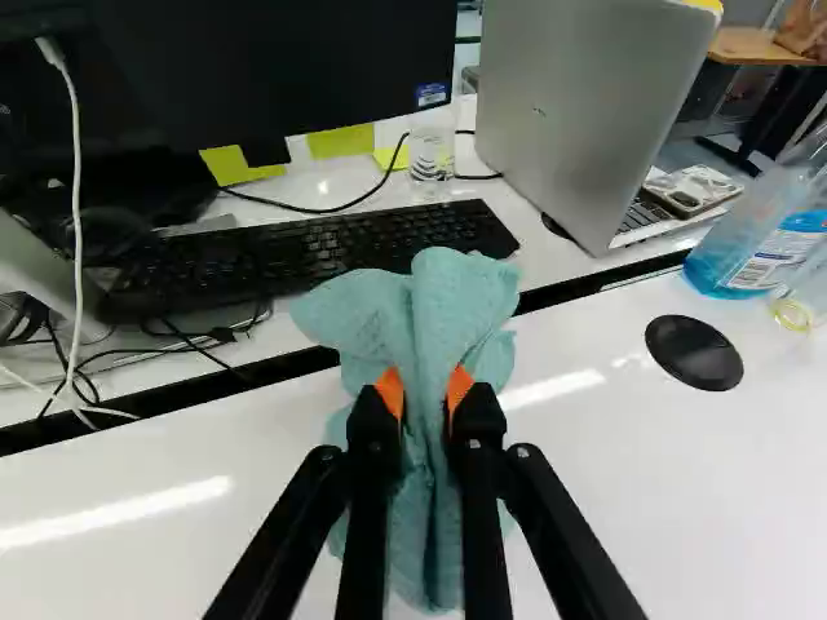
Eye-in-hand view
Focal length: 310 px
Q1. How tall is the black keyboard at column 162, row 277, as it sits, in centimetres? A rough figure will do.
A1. 4 cm

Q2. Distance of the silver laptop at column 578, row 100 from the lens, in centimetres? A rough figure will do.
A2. 32 cm

